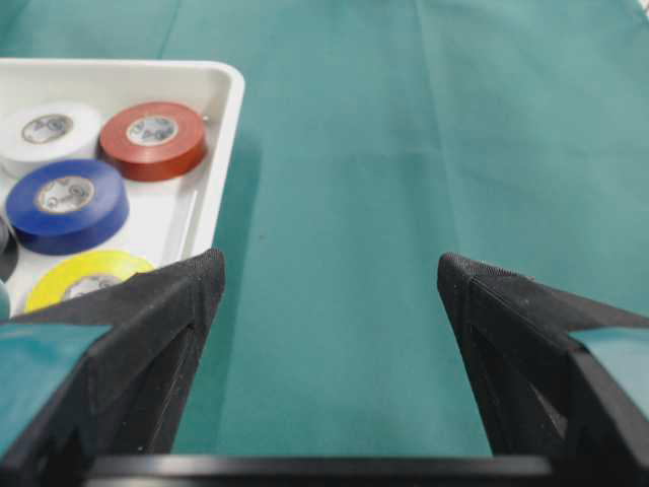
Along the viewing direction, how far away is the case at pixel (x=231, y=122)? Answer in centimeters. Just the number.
45.0

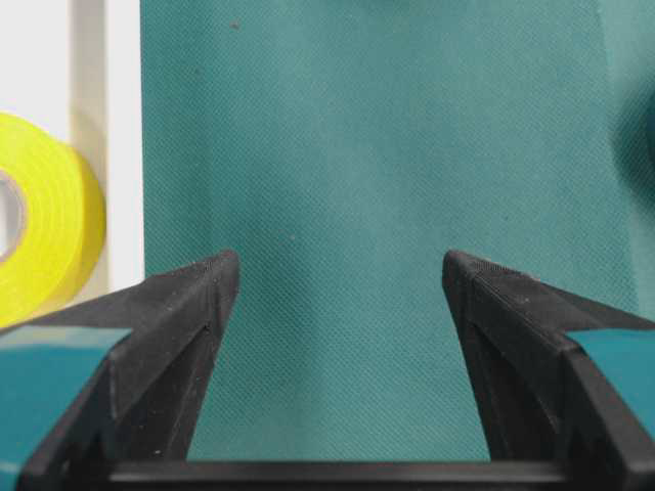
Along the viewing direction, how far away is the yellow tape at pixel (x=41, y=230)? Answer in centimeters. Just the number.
21.3

